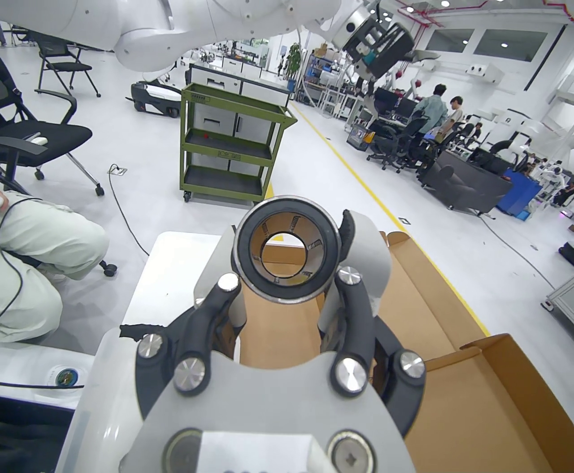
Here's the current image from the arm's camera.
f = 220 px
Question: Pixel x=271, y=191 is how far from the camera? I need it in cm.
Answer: 202

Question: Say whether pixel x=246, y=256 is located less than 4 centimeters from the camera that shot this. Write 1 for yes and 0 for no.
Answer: 0

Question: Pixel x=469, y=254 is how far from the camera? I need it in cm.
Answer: 207

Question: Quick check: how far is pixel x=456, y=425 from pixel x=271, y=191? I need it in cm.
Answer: 188

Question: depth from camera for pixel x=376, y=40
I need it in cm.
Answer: 26

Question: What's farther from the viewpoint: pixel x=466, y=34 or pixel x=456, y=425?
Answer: pixel x=466, y=34

